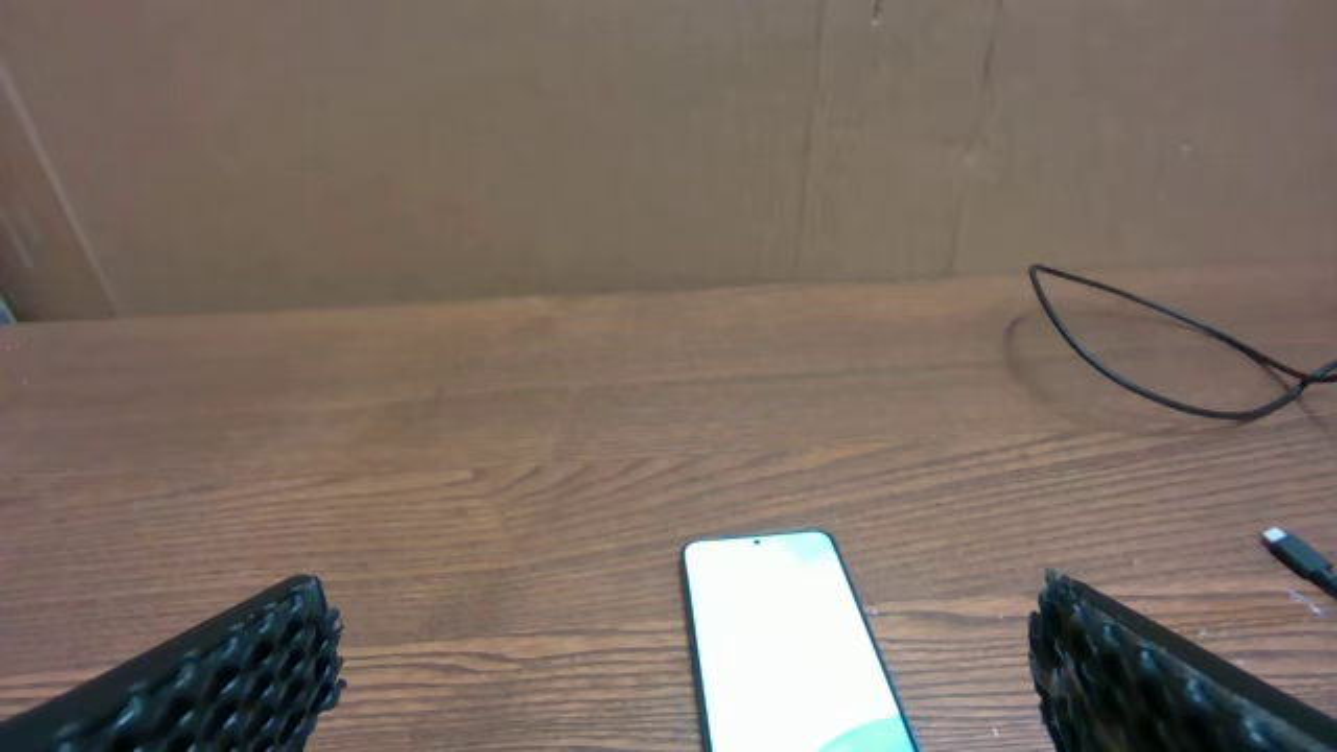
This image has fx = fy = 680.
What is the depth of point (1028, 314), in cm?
56.2
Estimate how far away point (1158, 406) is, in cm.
43.8
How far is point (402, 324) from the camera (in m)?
0.566
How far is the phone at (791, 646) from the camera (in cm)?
28.3
